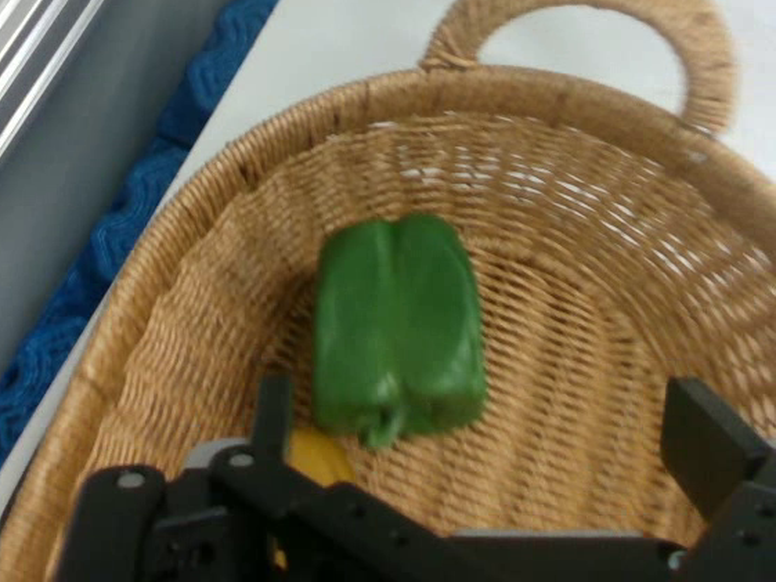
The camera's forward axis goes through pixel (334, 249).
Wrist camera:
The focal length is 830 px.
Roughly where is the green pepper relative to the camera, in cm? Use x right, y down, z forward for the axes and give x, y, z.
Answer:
(2.3, 2.7, 29.0)
